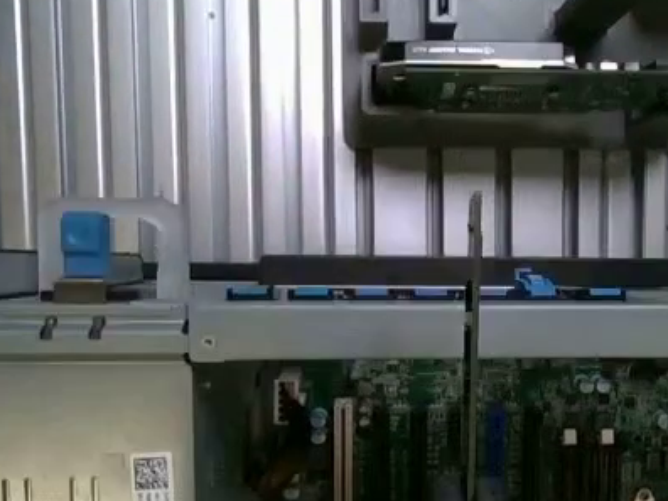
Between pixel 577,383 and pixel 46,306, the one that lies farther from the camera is pixel 577,383.
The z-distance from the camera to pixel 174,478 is 0.21 m.
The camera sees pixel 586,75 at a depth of 0.29 m.
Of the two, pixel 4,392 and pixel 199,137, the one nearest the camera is pixel 4,392.
